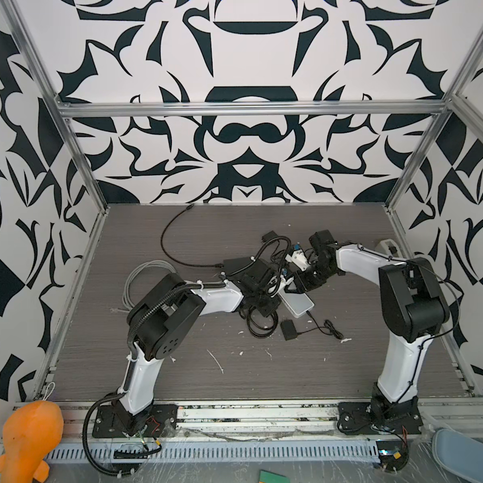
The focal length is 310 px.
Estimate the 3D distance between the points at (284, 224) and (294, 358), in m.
0.51
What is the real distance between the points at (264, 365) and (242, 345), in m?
0.08
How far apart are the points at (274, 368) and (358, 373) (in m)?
0.23
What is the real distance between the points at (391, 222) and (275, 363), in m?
0.77
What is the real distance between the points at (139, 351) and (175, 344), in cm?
6.7
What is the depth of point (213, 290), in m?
0.61
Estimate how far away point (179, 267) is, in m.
1.04
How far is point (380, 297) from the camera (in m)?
0.58
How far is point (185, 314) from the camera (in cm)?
52.0
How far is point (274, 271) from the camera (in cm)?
79.1
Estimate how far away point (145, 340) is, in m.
0.52
